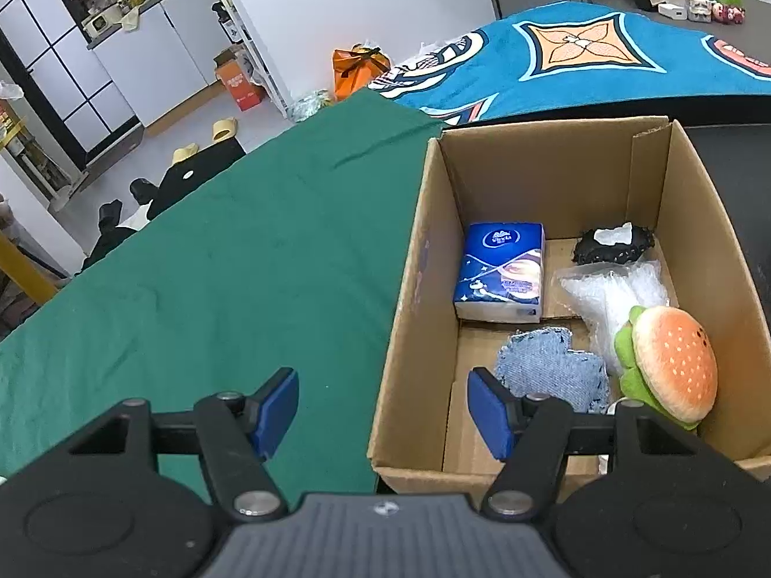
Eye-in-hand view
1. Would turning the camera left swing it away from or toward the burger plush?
away from
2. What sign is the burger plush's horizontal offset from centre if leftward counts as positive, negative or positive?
negative
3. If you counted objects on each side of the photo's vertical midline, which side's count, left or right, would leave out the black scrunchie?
left
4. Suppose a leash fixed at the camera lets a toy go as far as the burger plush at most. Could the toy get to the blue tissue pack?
no
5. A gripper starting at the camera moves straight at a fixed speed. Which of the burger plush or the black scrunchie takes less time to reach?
the burger plush
